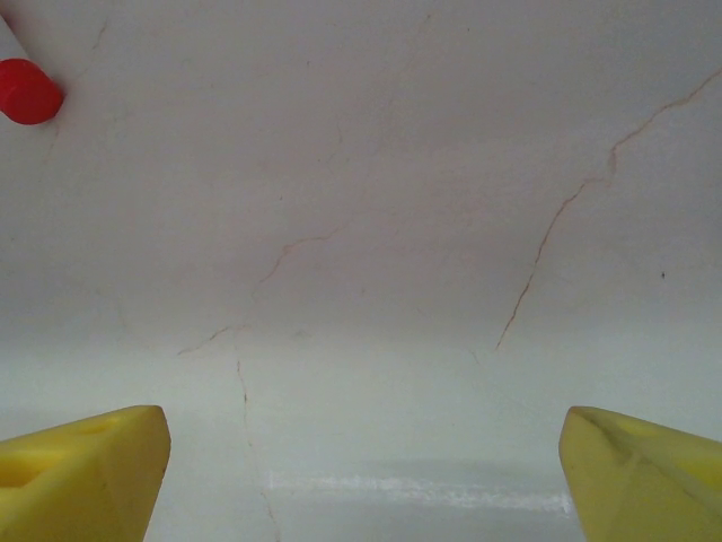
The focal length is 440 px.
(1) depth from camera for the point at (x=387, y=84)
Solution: 190 mm.
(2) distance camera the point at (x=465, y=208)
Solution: 181 mm.
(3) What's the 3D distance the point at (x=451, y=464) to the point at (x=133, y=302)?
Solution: 180 mm.
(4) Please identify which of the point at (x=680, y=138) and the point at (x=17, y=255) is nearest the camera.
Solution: The point at (x=680, y=138).
